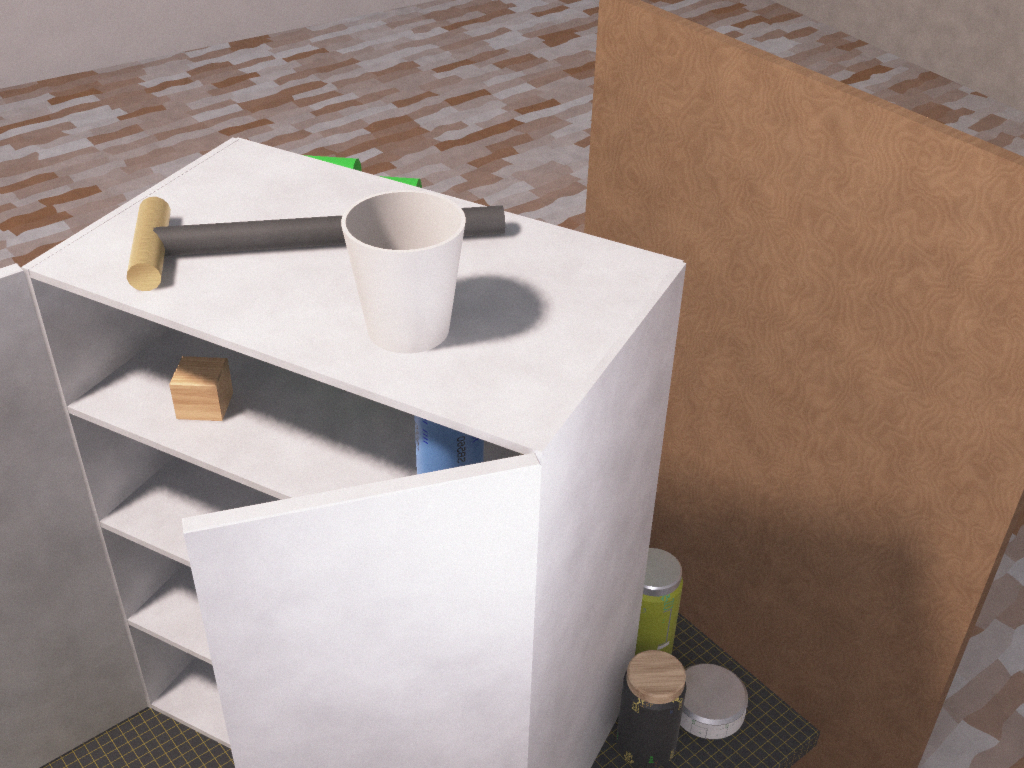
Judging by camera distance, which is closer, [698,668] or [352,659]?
[352,659]

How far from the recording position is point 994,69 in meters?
4.255

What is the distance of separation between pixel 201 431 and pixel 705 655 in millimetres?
695

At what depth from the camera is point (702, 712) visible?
1.290 m

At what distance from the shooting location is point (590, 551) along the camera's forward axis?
98.7 centimetres

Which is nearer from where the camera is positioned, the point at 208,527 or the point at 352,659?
the point at 208,527

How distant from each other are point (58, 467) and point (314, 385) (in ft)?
0.825

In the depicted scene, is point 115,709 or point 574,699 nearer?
point 574,699

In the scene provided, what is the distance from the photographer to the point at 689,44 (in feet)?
4.806

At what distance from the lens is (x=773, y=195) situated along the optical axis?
4.761ft

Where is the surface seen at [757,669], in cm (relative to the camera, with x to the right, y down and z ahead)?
(39.8, 46.3, 186.8)

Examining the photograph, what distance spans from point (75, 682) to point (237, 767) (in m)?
0.434

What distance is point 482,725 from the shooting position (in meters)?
0.938

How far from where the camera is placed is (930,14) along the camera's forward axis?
173.71 inches

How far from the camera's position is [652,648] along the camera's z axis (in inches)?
52.91

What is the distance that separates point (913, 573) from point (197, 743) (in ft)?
3.016

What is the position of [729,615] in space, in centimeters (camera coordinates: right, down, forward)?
(35.3, 37.6, 187.1)

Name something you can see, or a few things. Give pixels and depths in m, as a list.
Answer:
- jar (651,709): 1.202 m
- hammer (249,236): 0.969 m
